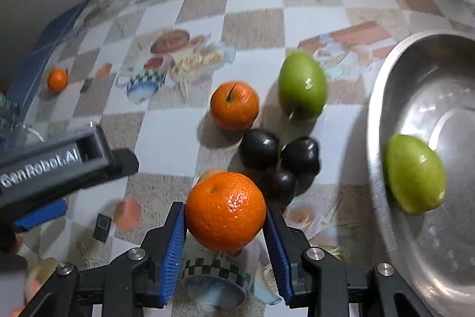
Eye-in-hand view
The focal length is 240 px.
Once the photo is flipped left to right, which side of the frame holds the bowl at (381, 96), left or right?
Left
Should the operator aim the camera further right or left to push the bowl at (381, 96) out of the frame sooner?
Left
